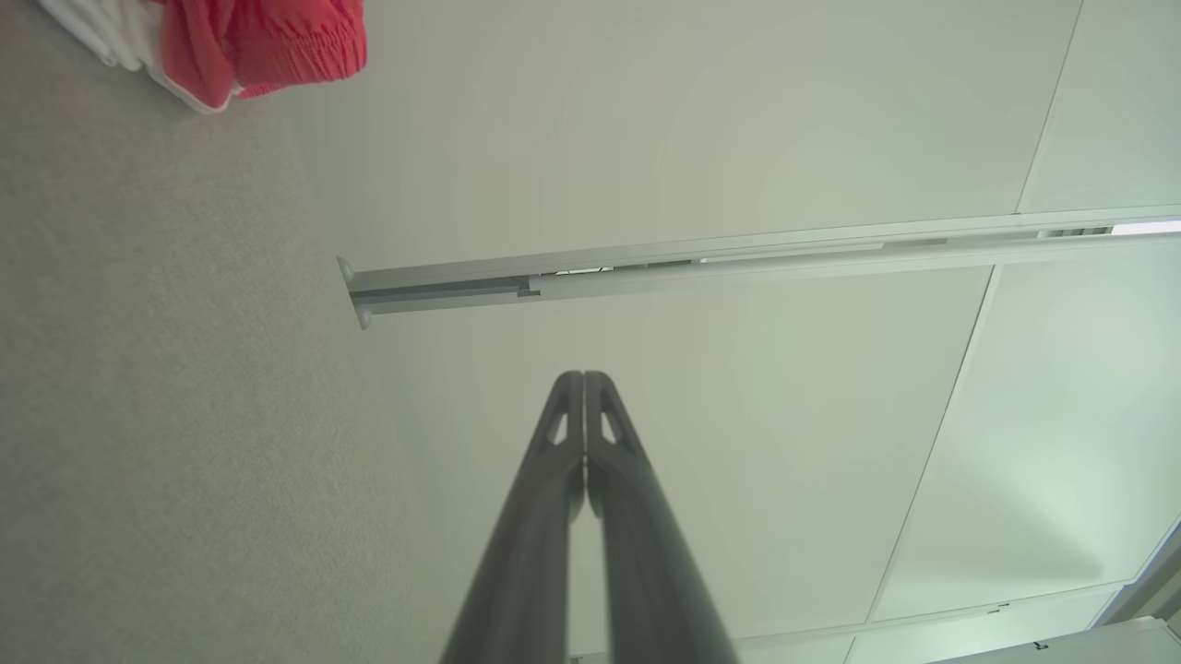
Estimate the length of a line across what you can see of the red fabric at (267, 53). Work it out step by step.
Actual span ~ 7.8 cm
Endpoints: (161, 53), (366, 53)
Apparent span = 366 - 161 = 205 px
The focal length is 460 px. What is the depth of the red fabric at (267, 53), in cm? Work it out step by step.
Depth = focal length * actual span / apparent span = 460 * 7.8 / 205 = 17.5 cm
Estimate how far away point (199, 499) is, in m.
0.187
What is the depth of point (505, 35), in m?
0.500
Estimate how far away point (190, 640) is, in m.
0.172
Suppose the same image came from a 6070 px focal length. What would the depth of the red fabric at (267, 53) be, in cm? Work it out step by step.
Depth = focal length * actual span / apparent span = 6070 * 7.8 / 205 = 231.0 cm
